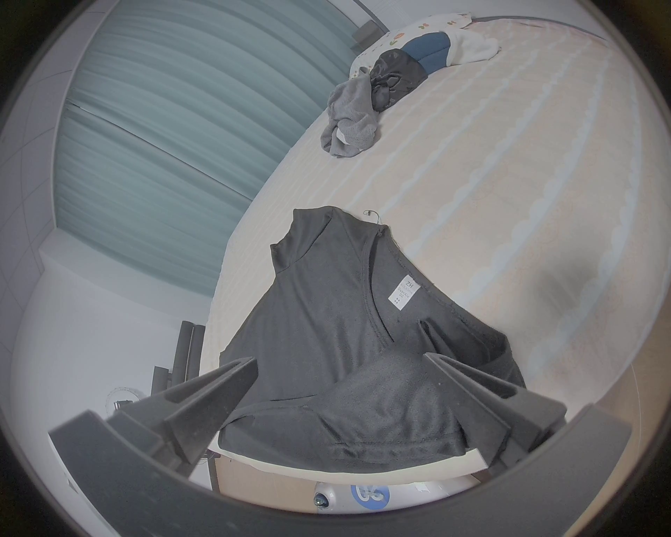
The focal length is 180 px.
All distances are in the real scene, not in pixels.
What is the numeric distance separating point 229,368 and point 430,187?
10.21 inches

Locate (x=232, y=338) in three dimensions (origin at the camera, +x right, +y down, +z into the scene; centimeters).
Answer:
(-30.2, 20.7, 47.2)

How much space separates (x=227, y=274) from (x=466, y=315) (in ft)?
3.362

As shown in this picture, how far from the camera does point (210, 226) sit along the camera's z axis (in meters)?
1.523

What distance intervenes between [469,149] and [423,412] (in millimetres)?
286

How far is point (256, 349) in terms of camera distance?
1.098 feet

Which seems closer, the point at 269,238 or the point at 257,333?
the point at 257,333

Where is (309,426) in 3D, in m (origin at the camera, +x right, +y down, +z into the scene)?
(-0.031, 0.189, 0.174)

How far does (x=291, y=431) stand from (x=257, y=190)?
165.4 cm

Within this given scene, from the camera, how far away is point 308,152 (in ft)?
2.241

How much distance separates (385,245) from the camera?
0.698 ft

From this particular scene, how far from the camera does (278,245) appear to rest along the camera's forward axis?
0.422 meters

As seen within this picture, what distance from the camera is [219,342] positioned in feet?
1.863

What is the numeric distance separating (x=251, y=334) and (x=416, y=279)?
0.366 meters

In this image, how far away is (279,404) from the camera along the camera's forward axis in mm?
225

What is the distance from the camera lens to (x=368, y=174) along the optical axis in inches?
11.92

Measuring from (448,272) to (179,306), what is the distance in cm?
264.2

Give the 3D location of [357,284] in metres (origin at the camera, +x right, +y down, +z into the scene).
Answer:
(0.027, 0.020, 0.220)

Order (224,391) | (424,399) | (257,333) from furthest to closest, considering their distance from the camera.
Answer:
1. (257,333)
2. (424,399)
3. (224,391)

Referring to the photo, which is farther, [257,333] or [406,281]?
[257,333]

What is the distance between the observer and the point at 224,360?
0.451 m

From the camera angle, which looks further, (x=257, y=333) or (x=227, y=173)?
(x=227, y=173)

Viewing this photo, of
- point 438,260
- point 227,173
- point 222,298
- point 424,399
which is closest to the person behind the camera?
point 424,399
